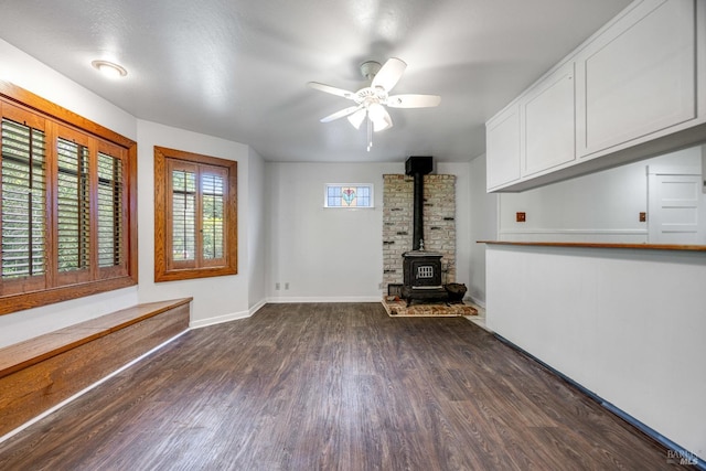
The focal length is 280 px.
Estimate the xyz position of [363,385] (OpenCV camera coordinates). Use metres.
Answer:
(0.08, 1.16, 2.18)

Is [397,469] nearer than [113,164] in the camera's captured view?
Yes

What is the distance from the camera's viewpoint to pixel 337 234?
5.09m

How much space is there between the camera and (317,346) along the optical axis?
2.96 meters

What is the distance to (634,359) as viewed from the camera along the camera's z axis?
5.58 feet

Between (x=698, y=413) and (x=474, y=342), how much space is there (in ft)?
5.79

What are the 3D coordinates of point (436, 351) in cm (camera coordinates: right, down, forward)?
(84, 117, 285)

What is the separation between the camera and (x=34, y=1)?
5.34ft

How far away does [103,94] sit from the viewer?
8.89 feet

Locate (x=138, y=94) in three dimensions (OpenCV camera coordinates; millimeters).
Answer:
(-2044, -1345, 2693)

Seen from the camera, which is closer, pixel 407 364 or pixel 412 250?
pixel 407 364

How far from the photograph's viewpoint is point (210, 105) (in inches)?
115

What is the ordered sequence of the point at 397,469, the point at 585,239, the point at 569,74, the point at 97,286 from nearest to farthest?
the point at 397,469, the point at 569,74, the point at 97,286, the point at 585,239

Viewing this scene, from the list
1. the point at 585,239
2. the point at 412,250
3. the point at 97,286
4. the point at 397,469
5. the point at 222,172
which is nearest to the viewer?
the point at 397,469

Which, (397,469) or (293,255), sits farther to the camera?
(293,255)

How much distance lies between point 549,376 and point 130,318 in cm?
374

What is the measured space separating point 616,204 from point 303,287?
4.42 meters

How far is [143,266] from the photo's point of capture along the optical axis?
3.28 meters

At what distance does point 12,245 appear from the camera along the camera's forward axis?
6.69ft

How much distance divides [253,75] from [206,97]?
2.29 ft

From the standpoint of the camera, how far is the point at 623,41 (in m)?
1.69

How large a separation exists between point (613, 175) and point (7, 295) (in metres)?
5.46

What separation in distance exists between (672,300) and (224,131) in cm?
434
